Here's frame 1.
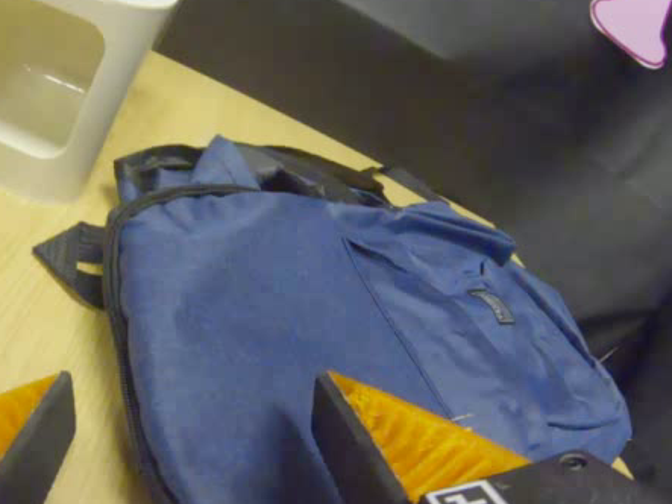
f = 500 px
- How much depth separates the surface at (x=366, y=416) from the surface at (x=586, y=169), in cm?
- 59.6 centimeters
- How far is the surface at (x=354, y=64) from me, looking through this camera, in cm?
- 63.0 centimeters
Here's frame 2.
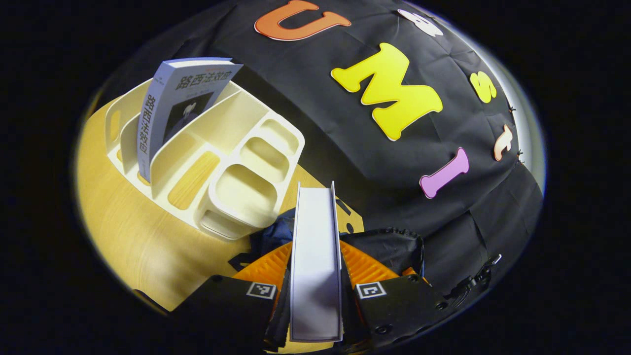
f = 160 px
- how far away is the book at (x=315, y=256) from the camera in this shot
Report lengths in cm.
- 10.2 centimeters
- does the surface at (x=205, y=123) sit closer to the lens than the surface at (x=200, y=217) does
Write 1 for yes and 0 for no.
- 0
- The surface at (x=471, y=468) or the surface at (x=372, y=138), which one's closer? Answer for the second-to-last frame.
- the surface at (x=471, y=468)
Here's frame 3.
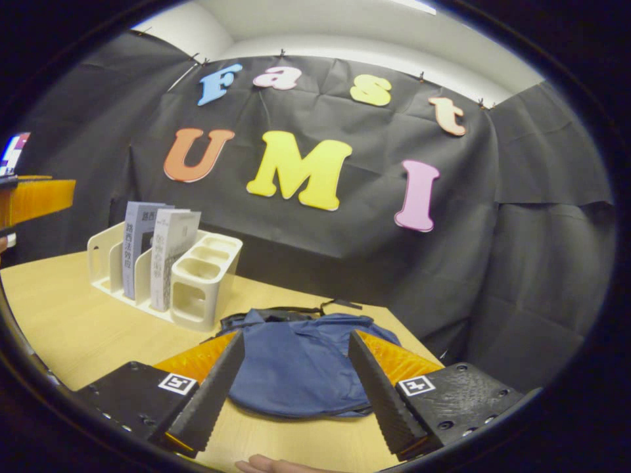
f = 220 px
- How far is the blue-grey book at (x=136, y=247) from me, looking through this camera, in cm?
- 35.1 centimeters
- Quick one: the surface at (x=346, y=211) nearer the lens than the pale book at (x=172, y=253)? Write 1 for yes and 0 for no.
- 0
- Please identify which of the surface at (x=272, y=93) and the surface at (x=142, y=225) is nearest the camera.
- the surface at (x=142, y=225)
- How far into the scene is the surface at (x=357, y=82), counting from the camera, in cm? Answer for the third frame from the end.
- 64.8 centimeters
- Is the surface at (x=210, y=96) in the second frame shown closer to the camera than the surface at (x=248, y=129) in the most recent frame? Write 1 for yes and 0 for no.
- 1
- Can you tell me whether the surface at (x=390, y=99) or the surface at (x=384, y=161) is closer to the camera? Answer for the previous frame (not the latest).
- the surface at (x=390, y=99)
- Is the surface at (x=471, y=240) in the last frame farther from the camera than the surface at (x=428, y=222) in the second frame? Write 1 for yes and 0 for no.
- 1
